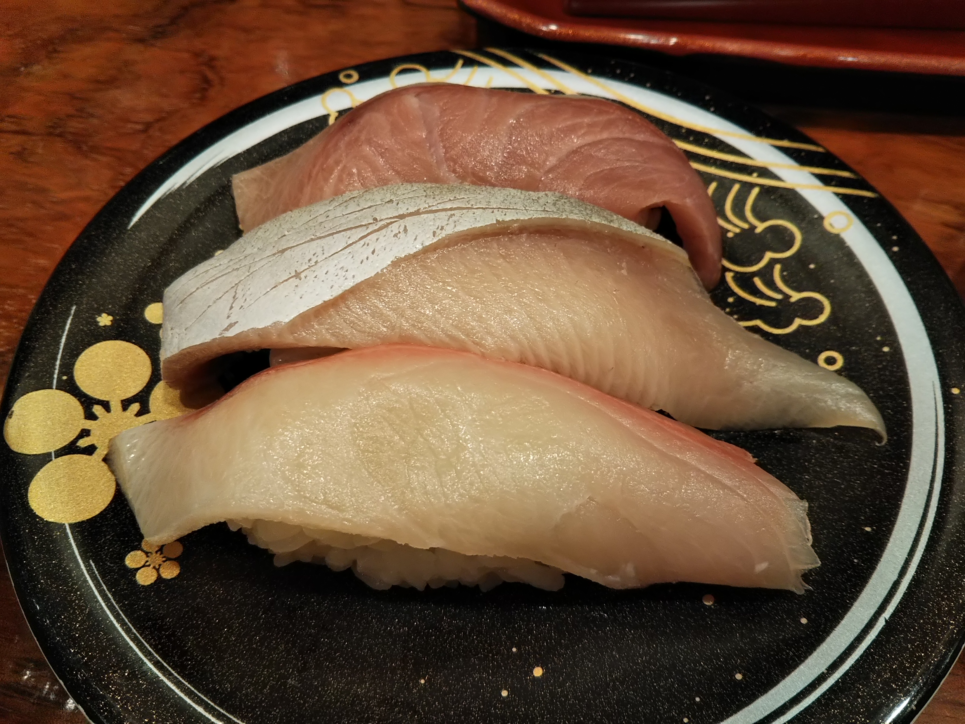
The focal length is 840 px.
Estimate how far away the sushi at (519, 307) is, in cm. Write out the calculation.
Opposite edges: (160, 338), (869, 397)
Actual span ≈ 10.8 cm
Apparent span = √((869 − 160)² + (397 − 338)²) = 711 px
Depth = focal length × actual span ÷ apparent span = 840 × 10.8 ÷ 711 = 12.8 cm
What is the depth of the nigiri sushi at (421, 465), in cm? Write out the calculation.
Opposite edges: (116, 479), (788, 487)
Actual span ≈ 9.1 cm
Apparent span = √((788 − 116)² + (487 − 479)²) = 672 px
Depth = focal length × actual span ÷ apparent span = 840 × 9.1 ÷ 672 = 11.4 cm
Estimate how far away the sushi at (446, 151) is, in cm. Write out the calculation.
Opposite edges: (236, 175), (721, 234)
Actual span ≈ 8.4 cm
Apparent span = √((721 − 236)² + (234 − 175)²) = 489 px
Depth = focal length × actual span ÷ apparent span = 840 × 8.4 ÷ 489 = 14.4 cm
